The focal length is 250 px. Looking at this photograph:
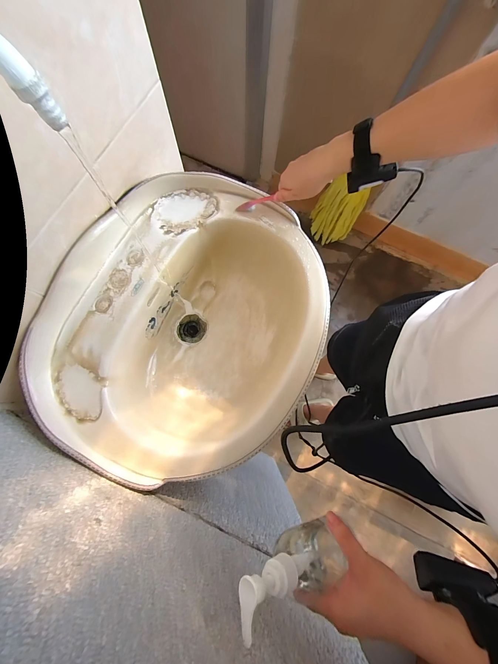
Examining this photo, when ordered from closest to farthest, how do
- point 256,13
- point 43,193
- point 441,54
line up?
1. point 43,193
2. point 441,54
3. point 256,13

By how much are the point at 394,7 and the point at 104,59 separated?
2.994ft

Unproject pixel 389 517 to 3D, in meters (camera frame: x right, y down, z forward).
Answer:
(0.598, 0.792, 1.069)

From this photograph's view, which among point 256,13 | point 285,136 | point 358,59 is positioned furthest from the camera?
point 285,136

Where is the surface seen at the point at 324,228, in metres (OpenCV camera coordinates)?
(0.368, -0.504, 1.224)

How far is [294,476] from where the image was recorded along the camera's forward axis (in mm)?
1081

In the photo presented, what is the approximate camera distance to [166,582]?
0.26 metres

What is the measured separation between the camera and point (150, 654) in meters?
0.19

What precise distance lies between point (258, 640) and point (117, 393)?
0.36 m

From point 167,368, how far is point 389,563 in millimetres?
1291

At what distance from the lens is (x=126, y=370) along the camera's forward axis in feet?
1.53

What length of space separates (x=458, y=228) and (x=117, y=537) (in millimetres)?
1542

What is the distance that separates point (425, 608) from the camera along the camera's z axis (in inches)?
9.17

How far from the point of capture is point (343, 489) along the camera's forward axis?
1.08 meters

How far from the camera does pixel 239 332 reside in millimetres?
565

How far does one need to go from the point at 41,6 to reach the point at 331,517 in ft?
2.03

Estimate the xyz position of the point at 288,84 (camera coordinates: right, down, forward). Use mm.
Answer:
(146, -908, 920)

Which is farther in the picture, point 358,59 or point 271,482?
point 358,59

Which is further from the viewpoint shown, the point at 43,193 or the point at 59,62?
the point at 43,193

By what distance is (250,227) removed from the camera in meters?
0.50

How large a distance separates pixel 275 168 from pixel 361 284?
73.7cm

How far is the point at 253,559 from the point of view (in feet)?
1.20

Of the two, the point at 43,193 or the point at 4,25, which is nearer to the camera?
the point at 4,25
